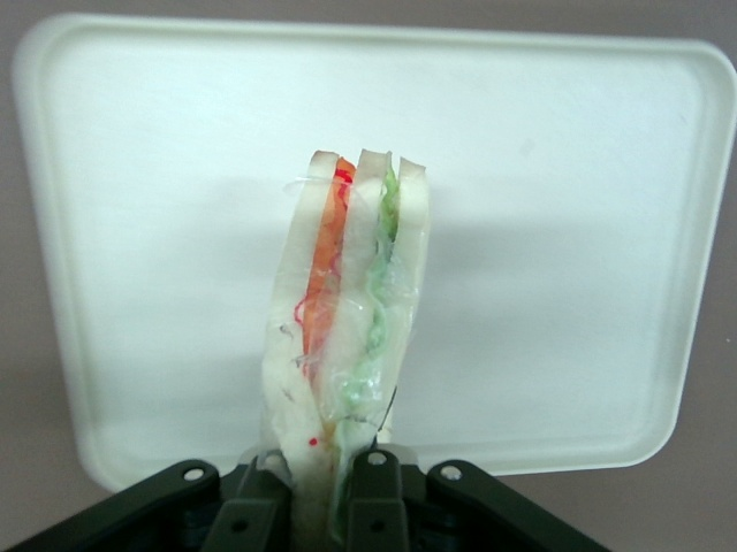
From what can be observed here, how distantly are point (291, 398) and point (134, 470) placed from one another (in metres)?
0.22

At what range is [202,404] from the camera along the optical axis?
269mm

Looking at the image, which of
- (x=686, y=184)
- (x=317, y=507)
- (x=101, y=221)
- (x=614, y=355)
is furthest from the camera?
(x=614, y=355)

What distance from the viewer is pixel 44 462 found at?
0.893 feet

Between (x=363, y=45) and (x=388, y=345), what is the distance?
17.9cm

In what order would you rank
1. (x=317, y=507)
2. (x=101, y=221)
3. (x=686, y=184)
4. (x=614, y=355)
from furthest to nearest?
(x=614, y=355) → (x=686, y=184) → (x=101, y=221) → (x=317, y=507)

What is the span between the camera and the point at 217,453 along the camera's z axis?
278mm

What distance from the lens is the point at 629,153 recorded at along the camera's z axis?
10.20 inches

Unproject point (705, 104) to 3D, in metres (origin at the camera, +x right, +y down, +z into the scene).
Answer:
(0.193, -0.103, 0.257)

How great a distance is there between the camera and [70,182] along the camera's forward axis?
232 millimetres

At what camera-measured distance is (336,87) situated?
9.25 inches

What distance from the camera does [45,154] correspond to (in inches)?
9.00

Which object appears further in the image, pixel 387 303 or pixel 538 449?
pixel 538 449

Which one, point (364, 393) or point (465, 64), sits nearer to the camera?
point (364, 393)

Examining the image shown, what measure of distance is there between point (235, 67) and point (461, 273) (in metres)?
0.17

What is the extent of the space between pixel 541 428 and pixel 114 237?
0.947 feet

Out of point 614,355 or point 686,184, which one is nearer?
point 686,184

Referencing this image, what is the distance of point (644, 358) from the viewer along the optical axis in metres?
0.29

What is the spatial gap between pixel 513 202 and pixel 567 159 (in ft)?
0.13

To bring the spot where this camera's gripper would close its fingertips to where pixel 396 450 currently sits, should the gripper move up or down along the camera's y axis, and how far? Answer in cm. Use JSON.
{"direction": "down", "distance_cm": 5.4}

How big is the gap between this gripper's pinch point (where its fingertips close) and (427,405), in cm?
13.5

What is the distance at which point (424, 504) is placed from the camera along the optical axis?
107 millimetres

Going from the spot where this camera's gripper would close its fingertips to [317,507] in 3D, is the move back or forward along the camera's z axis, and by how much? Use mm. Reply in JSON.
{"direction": "back", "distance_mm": 52}

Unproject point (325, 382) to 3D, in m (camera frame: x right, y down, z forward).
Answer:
(-0.012, 0.026, 0.117)

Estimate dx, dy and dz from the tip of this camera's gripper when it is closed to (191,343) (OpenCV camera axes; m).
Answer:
(-0.093, -0.017, 0.096)

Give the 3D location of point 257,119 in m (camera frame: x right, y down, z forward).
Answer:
(-0.060, -0.086, 0.235)

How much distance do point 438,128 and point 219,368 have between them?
18.7 centimetres
